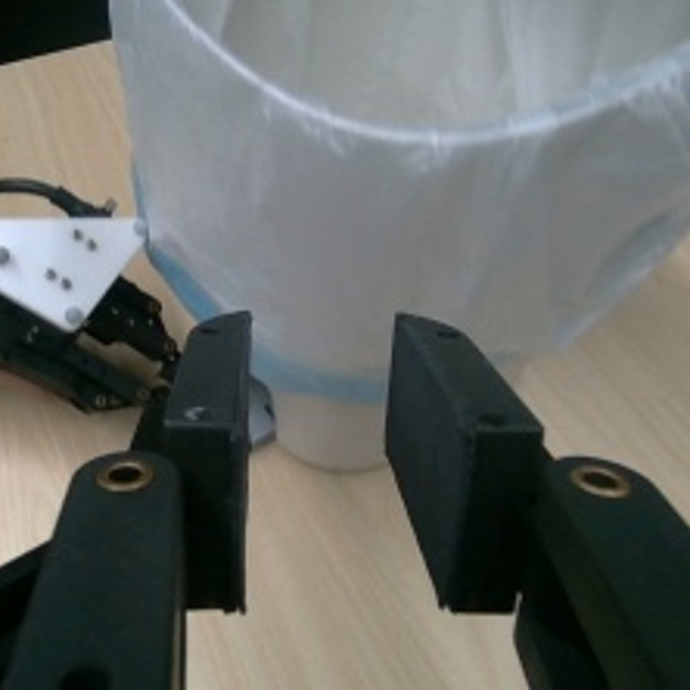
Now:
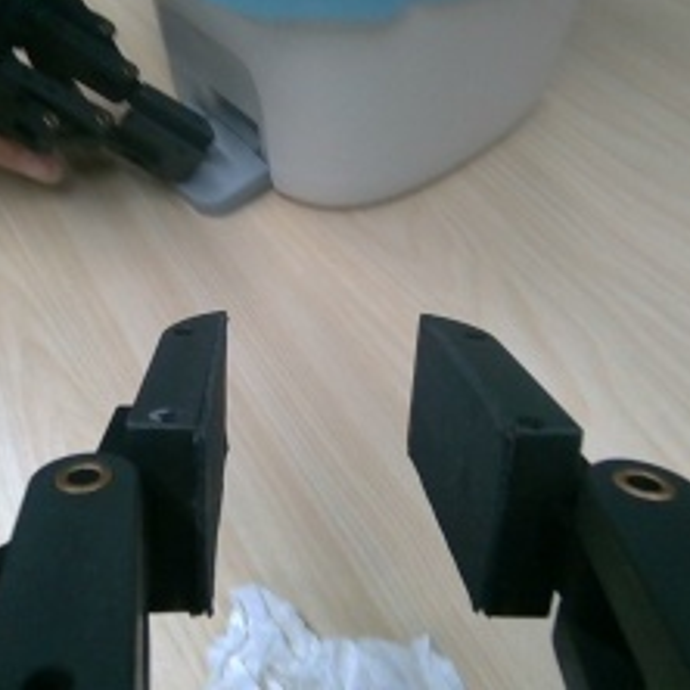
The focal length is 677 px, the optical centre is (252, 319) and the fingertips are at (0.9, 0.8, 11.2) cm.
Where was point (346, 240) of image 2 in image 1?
[331, 501]
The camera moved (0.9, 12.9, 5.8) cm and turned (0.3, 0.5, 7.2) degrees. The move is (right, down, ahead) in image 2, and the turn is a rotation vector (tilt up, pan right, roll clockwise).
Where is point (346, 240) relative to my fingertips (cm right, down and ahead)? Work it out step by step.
Match in image 1: (331, 501)
Lens distortion: small
Without the rotation = (331, 501) rotated by (-0.3, -0.5, -7.2) degrees = (348, 494)
Parallax in y = 494 − 240 = 254 px
Pixels from centre = 494 − 319 = 175 px
Depth = (focal length × move down − pixels from centre × move ahead) / parallax = (677 × 12.9 − 175 × 5.8) / 254 = (8733.3 − 1015) / 254 = 7718.3 / 254 = 30.4 cm
Right of the camera = (x − centre x) × depth / focal length = (346 − 252) × 30.4 / 677 = 4.2 cm
Down from the camera = (y − centre y) × depth / focal length = (240 − 319) × 30.4 / 677 = -3.5 cm
From the fingertips = (right, down, depth) − fingertips = (4.2, -3.5, 30.4) − (0.9, 0.8, 11.2) = (3.3, -4.3, 19.2) cm
Is that point where the fingertips would close? no
